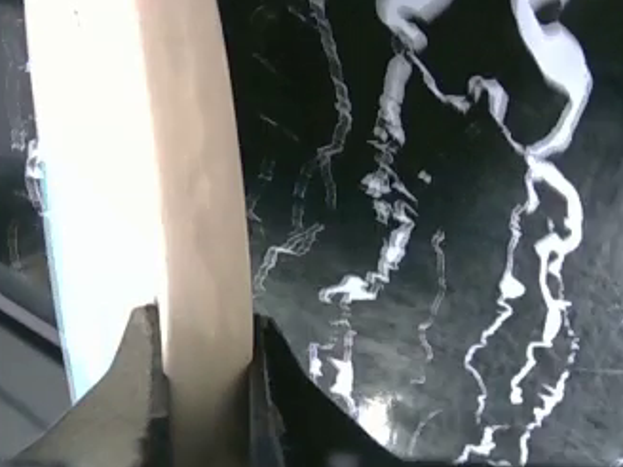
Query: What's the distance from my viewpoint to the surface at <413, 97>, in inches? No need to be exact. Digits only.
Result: 9
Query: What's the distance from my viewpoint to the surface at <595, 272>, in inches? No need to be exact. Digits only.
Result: 9
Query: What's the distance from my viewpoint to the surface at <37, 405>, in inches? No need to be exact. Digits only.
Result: 17
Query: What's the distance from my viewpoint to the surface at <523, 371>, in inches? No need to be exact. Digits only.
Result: 10
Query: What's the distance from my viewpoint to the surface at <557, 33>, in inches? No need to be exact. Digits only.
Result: 8
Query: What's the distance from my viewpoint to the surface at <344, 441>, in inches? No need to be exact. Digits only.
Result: 3
